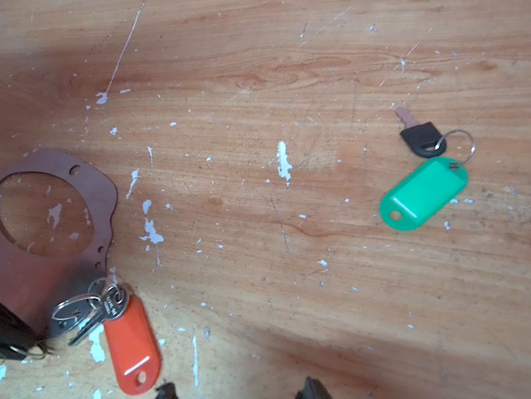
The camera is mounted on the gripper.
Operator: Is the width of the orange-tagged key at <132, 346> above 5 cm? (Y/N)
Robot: N
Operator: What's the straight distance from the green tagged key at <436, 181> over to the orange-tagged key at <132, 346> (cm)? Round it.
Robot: The distance is about 17 cm.
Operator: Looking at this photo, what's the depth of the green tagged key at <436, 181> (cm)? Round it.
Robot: Depth: 15 cm.
